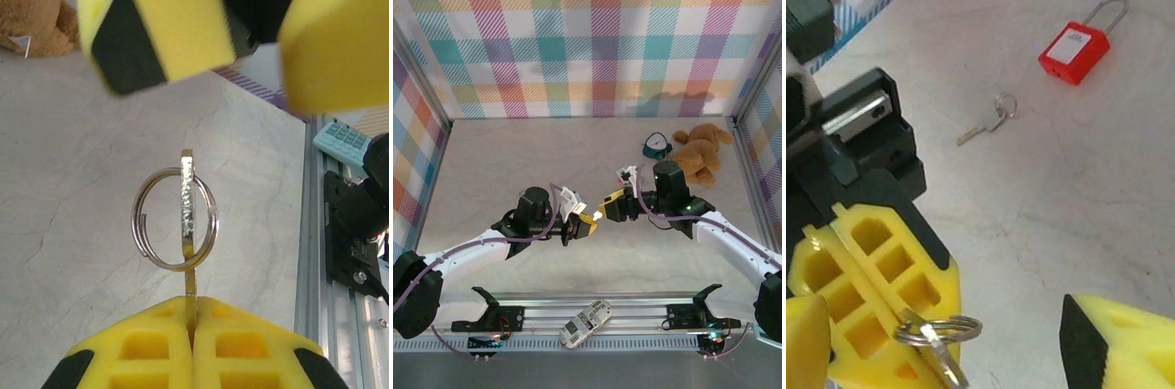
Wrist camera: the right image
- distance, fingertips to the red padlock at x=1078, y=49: 33 cm
